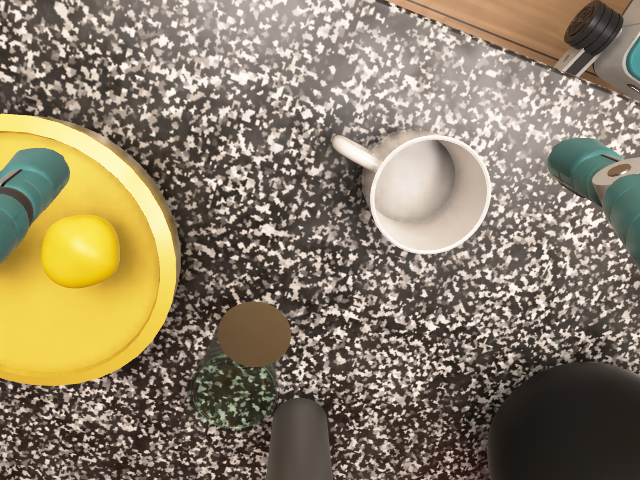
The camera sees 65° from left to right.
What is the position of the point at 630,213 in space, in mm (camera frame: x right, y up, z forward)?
(66, 6, 106)

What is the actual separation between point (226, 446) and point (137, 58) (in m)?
0.387

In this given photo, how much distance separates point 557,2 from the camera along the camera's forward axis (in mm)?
1253

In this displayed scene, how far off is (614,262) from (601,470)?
0.198 m

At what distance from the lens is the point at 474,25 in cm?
126.2

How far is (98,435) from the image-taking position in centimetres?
51.7

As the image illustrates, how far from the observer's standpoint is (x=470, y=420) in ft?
1.730

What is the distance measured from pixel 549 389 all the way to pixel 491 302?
0.313 feet

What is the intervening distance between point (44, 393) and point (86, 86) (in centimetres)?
30.4

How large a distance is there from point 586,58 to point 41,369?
42.22 inches

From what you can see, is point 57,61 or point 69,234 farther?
point 57,61

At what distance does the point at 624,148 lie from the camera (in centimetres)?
44.7

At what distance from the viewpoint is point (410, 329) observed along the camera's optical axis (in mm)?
493

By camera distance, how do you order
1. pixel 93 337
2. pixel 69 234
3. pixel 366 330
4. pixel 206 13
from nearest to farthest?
pixel 69 234 → pixel 206 13 → pixel 93 337 → pixel 366 330

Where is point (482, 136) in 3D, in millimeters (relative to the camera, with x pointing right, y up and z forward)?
(142, 91, 439)

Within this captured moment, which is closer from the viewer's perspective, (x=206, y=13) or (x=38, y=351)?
(x=206, y=13)

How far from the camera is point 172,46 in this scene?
409 millimetres

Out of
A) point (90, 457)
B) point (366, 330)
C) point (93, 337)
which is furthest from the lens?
point (90, 457)

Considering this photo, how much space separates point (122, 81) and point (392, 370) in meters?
0.365

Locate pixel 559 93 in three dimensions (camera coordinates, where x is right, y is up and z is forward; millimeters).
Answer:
(206, 126, 431)

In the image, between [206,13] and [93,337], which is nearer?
[206,13]

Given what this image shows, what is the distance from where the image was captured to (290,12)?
1.328ft

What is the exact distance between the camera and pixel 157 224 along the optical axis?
0.404 m
